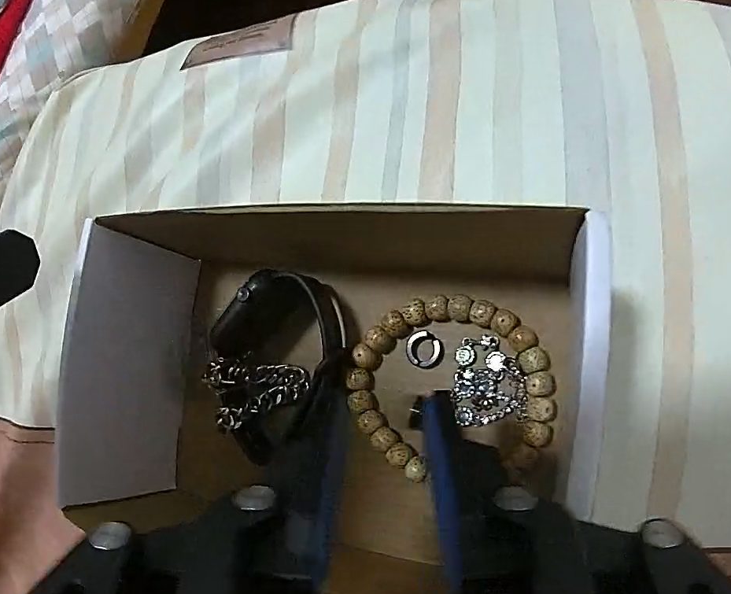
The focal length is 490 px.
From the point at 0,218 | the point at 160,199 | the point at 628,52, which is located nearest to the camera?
the point at 628,52

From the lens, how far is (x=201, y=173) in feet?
0.76

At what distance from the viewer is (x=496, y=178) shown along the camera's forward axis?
182mm

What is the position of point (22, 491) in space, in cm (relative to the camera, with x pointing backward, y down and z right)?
(-25.0, 13.4, -23.5)

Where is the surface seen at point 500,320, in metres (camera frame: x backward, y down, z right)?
(-0.166, 0.008, 0.048)

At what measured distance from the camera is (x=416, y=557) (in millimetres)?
169

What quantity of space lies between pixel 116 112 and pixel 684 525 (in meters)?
0.38

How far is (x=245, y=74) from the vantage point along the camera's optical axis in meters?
0.24

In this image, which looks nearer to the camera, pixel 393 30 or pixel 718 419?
pixel 718 419

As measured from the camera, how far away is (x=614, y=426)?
15.1 cm

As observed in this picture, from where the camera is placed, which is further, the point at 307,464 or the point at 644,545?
the point at 307,464

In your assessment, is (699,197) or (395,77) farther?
(395,77)

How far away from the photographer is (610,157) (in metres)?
0.17

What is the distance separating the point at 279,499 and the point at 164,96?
26.0 centimetres

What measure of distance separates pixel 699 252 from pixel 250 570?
172 millimetres

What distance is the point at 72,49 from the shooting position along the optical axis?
364 mm

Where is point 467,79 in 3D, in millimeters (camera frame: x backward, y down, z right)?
(-192, -94, 44)

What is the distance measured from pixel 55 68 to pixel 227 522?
0.47 metres

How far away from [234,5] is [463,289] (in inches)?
41.06

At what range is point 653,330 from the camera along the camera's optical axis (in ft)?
0.49

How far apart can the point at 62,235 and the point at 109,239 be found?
0.476 feet

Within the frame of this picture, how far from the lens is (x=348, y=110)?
0.21 m

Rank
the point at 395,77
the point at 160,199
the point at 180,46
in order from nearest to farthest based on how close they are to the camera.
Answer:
1. the point at 395,77
2. the point at 160,199
3. the point at 180,46
